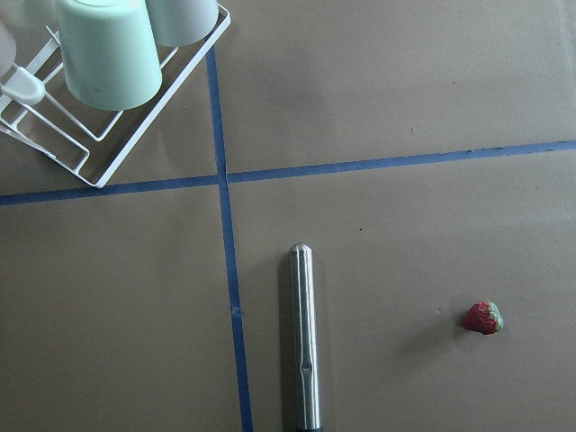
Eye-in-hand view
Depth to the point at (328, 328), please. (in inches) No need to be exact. 16in
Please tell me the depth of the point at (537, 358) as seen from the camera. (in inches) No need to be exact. 17in
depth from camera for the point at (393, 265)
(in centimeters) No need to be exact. 43cm
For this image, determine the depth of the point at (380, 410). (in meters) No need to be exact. 0.41m
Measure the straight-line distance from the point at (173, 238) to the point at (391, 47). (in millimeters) 307mm
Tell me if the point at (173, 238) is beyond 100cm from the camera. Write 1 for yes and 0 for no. 0
